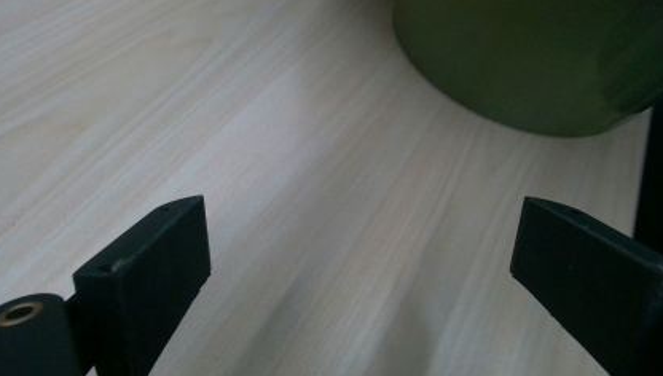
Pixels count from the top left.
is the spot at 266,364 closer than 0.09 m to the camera Nope
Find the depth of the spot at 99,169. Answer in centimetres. 15.1 cm
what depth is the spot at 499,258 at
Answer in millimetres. 151 mm
